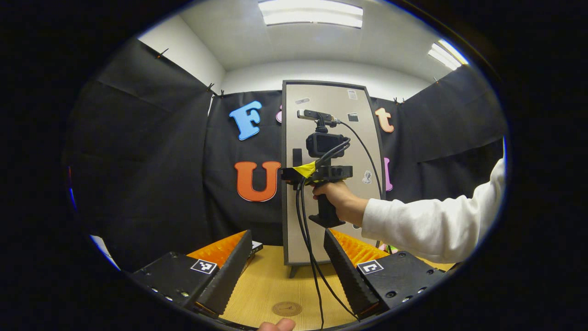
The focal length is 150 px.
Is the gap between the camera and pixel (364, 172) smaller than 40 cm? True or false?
False
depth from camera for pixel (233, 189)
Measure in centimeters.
About 89.5 cm
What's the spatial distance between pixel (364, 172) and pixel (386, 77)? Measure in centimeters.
About 202.3 cm
